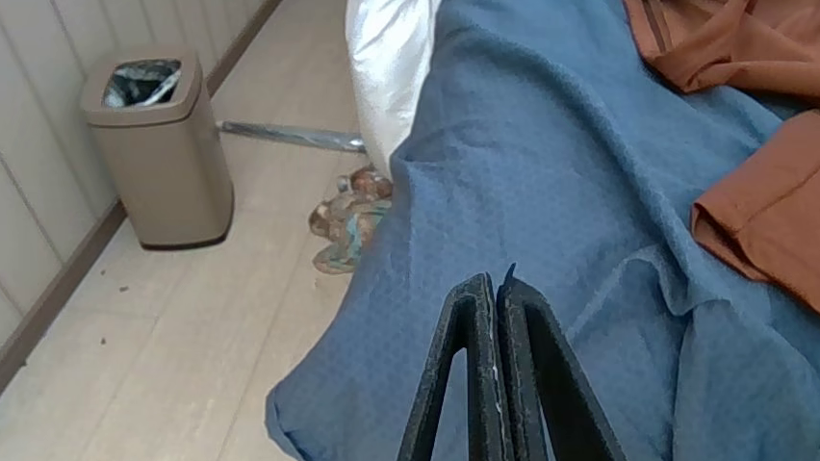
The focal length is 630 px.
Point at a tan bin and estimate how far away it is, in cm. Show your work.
Location: (157, 140)
Edges: (131, 49), (183, 247)
Size in the image = sqrt((183 - 131)**2 + (247 - 49)**2) = 205 px
Actual size ~ 34.2 cm
Distance from the camera = focal length * actual size / size in the image = 630 * 34.2 / 205 = 105.1 cm
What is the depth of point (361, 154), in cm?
134.2
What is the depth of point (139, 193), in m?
1.053
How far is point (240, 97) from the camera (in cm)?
146.5
